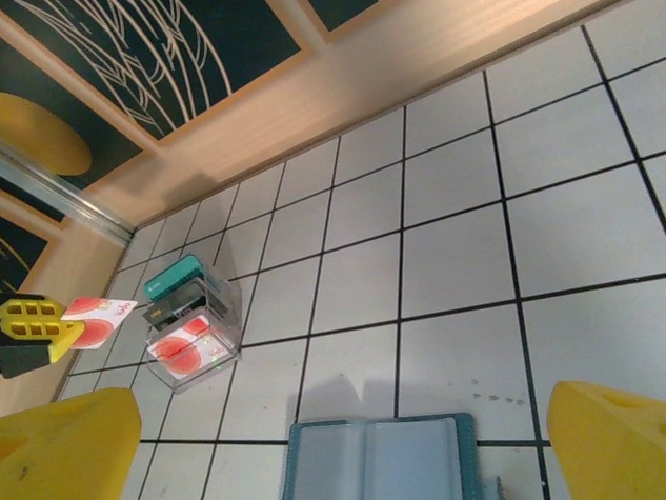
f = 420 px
<question>From the camera, how far is the point at column 132, row 173? (in centimetres)</question>
<answer>76.2</answer>
<question>Which one is closer to the lens, the point at column 277, row 183 or the point at column 521, row 35, in this image?</question>
<answer>point at column 521, row 35</answer>
<question>Distance of the point at column 546, row 284 from the lens? (in centimetres)</question>
<answer>30.5</answer>
